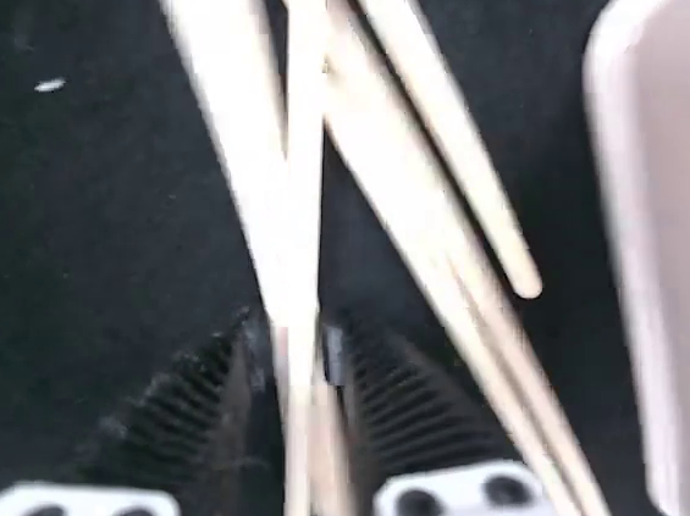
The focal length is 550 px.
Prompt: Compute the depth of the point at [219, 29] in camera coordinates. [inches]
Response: about 4in

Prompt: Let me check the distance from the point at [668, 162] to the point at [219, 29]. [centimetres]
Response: about 9cm

